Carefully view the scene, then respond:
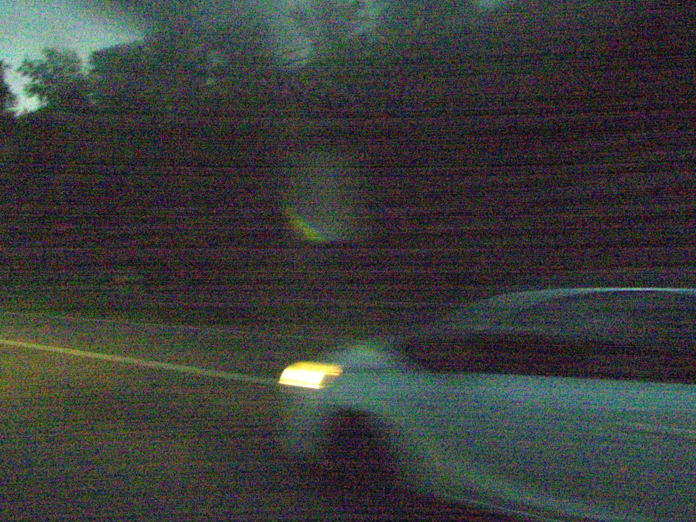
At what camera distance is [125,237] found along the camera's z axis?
22.0 m

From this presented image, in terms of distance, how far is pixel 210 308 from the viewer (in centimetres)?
1613

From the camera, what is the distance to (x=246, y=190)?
732 inches

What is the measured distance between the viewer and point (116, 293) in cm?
1527

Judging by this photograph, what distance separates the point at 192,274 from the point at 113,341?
9.41m

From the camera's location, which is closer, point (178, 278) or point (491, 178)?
point (491, 178)

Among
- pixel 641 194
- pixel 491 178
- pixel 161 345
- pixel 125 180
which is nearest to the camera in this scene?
pixel 161 345

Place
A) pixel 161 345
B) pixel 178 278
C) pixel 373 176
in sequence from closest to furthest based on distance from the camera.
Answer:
pixel 161 345
pixel 373 176
pixel 178 278

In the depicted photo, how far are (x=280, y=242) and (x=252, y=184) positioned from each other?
2.82 meters

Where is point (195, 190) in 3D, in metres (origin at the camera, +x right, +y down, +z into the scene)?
(-6.49, -2.85, 19.81)

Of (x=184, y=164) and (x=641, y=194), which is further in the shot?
(x=184, y=164)

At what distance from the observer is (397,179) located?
15.4 metres

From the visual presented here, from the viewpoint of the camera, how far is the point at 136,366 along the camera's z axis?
7.07 m

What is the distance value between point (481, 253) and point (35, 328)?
12.3 metres

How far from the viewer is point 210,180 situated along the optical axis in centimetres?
1962

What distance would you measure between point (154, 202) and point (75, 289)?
4820 millimetres

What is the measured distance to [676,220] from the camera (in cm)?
1178

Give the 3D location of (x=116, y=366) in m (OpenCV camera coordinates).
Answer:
(-3.53, 1.55, 7.05)

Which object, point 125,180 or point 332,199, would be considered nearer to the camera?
point 332,199

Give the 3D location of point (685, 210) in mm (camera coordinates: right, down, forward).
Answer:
(7932, -1141, 11524)

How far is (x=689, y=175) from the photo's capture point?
455 inches

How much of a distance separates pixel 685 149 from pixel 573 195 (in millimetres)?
2516

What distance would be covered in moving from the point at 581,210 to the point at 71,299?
18014mm
